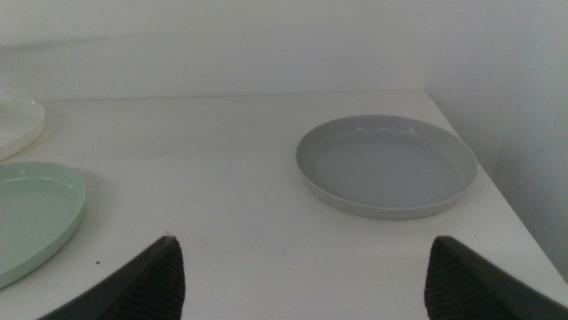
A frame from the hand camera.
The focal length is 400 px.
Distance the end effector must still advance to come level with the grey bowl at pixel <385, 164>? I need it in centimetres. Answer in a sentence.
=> Moving straight along its axis, the tool tip reaches the level of the grey bowl at pixel <385, 164> after 31.0 centimetres.
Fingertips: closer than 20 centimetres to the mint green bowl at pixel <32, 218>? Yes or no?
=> no
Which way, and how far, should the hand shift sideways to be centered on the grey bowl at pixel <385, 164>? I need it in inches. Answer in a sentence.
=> Taken left-right from the claw, the grey bowl at pixel <385, 164> is located 4.0 inches to the right.
